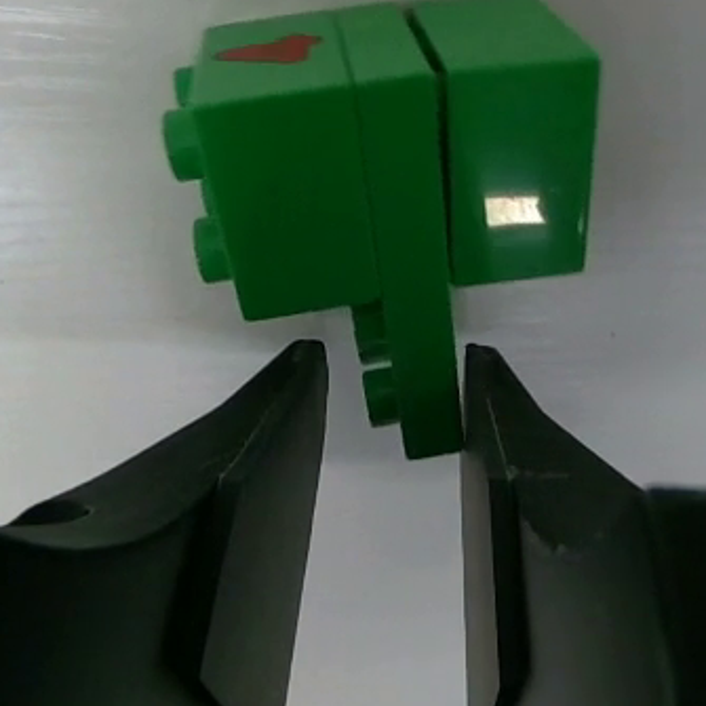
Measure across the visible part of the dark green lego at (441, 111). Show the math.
Real span ≈ 5.8 cm
Endpoints: (268, 317), (536, 0)
Span in pixels = √((536 - 268)² + (317 - 0)²) = 415 px
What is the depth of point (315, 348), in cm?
14.2
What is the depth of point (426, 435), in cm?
13.1
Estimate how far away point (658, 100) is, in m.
0.138
